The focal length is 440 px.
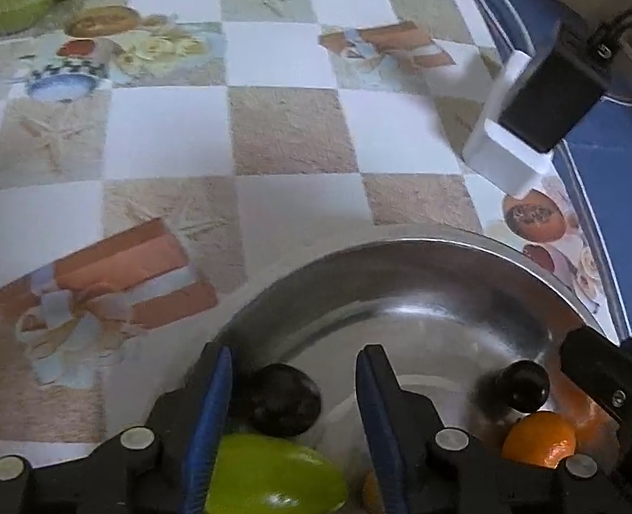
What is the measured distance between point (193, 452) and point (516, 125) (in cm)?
23.3

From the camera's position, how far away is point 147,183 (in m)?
0.203

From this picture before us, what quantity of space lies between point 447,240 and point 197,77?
0.546 ft

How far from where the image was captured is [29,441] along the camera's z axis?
145 mm

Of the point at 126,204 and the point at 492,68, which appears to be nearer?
the point at 126,204

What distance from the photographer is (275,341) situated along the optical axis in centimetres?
17.7

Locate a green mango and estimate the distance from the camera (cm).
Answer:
[275,480], 13.8 cm

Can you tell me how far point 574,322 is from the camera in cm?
19.4

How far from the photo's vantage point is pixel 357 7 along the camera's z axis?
0.962 ft

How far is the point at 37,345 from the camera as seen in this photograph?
16.2cm

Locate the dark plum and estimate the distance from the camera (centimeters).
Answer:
(282,399), 16.0 centimeters

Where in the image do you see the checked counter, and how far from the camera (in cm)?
(167, 136), 21.5 cm

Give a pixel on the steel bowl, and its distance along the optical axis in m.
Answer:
(397,256), 0.188 m

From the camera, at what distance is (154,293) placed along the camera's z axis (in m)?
0.184

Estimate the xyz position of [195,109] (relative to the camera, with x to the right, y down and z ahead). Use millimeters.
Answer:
(-66, -81, 226)

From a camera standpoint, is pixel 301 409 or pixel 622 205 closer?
pixel 301 409

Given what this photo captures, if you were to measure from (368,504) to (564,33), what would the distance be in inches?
9.54

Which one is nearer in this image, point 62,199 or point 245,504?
point 245,504

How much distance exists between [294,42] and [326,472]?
0.810 feet

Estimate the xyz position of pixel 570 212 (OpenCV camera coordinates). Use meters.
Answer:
(0.173, -0.028, 0.263)

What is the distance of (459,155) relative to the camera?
0.846 ft
